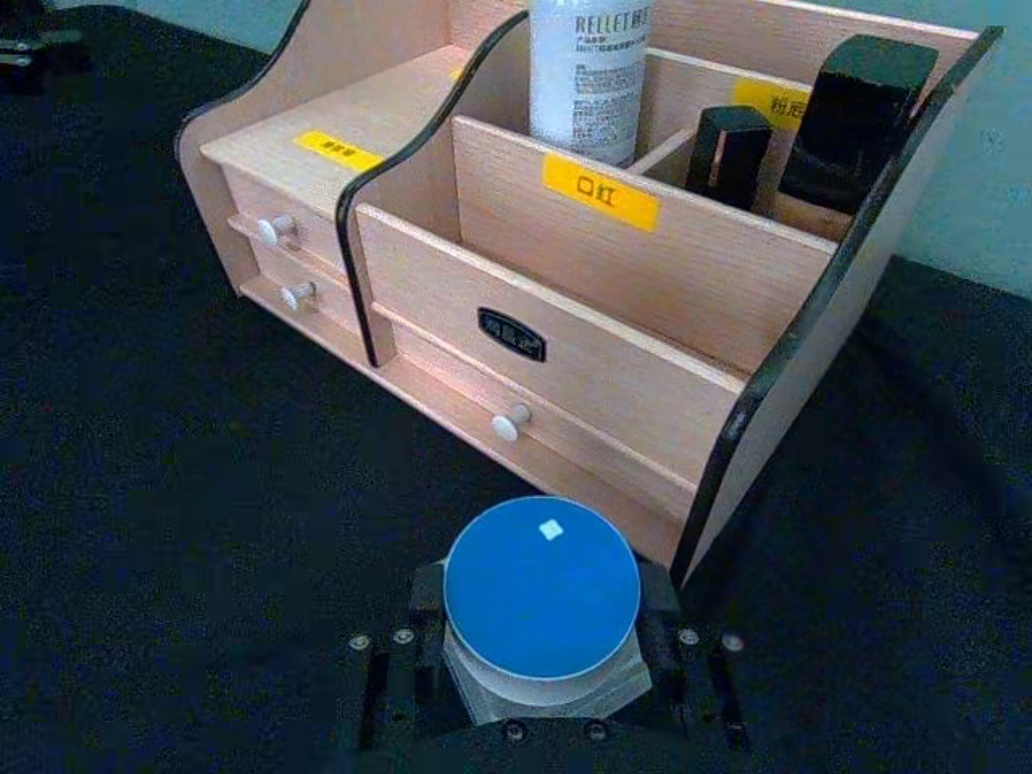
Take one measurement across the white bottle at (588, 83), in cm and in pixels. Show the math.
Real size ≈ 4.3 cm
Edges: (529, 83), (642, 83)
Size in the image = 642 - 529 = 113 px
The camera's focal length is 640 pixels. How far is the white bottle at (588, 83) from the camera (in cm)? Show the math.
Distance = focal length · real size / size in the image = 640 · 4.3 / 113 = 24.4 cm
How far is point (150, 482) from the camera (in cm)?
26.6
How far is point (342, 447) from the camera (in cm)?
27.7
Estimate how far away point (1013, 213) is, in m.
0.33
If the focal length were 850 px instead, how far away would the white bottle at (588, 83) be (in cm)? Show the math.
Distance = focal length · real size / size in the image = 850 · 4.3 / 113 = 32.3 cm
